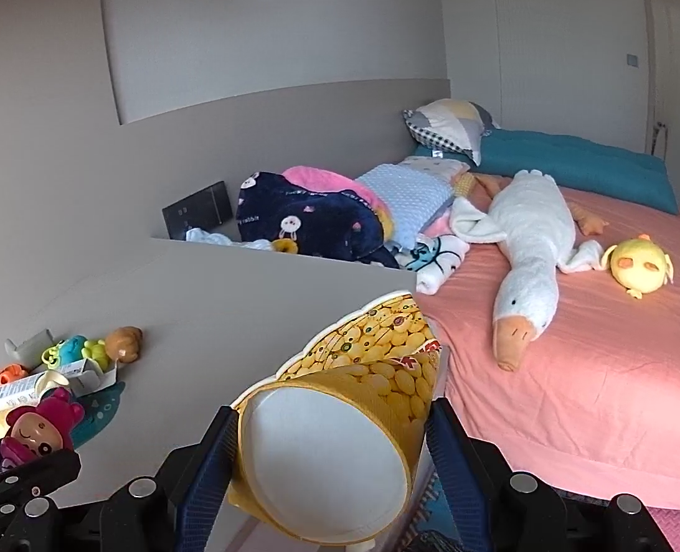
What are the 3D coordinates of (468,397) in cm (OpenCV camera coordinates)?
(28.8, 26.5, 78.6)

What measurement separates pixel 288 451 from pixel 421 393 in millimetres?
47

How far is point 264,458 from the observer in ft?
0.325

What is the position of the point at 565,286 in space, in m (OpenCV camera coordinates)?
(0.570, 0.014, 0.850)

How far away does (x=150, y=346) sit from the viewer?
13.85 inches

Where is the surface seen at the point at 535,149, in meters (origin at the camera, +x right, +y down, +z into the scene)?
(0.936, -0.630, 1.607)

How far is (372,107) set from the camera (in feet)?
4.609

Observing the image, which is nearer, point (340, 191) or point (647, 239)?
point (340, 191)

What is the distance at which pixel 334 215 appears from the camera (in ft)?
2.205

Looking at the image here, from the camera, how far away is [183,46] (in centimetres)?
61.4

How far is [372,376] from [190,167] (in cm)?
71.0

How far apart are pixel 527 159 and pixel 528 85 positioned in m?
1.154

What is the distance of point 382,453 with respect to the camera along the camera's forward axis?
94 mm

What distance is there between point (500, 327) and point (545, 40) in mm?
2518

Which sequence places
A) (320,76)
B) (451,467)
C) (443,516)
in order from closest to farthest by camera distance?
(451,467), (443,516), (320,76)

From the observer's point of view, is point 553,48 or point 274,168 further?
point 553,48

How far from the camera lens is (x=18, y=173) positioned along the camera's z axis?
394mm

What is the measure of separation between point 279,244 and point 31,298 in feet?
1.394

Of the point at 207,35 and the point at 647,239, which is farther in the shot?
the point at 647,239

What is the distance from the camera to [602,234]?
3.543 feet

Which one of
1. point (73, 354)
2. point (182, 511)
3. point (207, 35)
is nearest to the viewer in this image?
point (182, 511)

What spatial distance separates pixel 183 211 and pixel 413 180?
27.30 inches

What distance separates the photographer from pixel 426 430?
11.2 cm
